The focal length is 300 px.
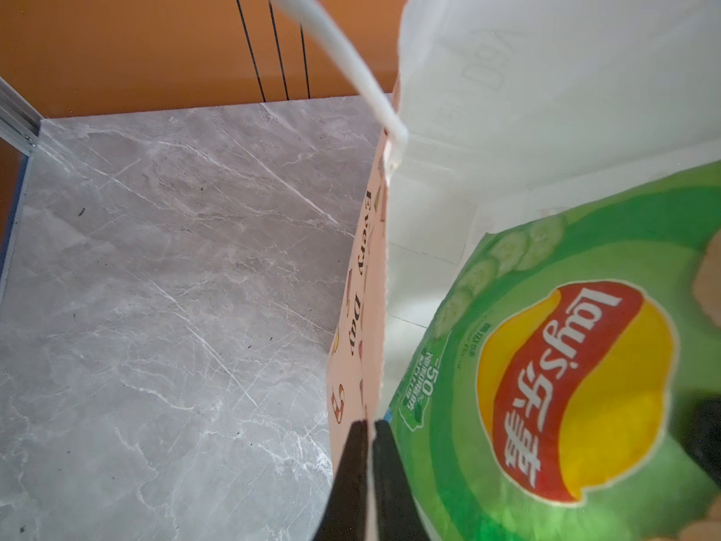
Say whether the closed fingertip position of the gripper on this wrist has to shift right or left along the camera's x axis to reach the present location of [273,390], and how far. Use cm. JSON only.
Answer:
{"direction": "left", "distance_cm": 9.9}

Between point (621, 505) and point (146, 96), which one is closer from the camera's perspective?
point (621, 505)

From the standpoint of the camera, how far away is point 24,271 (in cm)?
37.7

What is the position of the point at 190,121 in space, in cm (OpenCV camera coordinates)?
(-25.2, -20.7, 45.8)

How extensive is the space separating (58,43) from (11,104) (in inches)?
4.93

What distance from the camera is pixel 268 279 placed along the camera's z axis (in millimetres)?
386

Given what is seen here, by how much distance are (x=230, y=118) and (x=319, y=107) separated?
136 millimetres

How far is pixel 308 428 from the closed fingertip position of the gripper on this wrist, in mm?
271

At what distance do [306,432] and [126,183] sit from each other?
0.386 metres

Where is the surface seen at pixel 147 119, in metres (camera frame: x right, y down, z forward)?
(-0.313, -0.209, 0.456)

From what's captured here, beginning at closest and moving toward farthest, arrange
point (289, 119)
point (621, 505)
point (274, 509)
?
point (621, 505), point (274, 509), point (289, 119)

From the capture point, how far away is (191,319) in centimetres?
36.7

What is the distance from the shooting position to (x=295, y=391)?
346 mm

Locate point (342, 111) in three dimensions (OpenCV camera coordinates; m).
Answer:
(-0.028, -0.237, 0.480)

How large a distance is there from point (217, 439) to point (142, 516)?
86 mm

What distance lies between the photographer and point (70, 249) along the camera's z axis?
1.271 ft

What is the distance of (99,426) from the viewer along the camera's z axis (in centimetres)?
32.8

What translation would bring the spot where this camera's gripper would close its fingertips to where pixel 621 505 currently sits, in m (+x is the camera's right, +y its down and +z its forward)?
(0.073, 0.014, -0.009)

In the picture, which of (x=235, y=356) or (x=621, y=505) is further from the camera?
(x=235, y=356)

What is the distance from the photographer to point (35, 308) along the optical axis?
36.3 centimetres

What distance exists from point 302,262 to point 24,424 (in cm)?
32.0

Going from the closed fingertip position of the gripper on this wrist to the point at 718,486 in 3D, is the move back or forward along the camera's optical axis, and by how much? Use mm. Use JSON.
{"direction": "back", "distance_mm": 25}

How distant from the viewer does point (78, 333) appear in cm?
35.7

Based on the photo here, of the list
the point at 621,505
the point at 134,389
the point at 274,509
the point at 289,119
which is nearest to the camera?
the point at 621,505

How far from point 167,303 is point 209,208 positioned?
0.408ft

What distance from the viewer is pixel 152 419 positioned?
0.332 meters
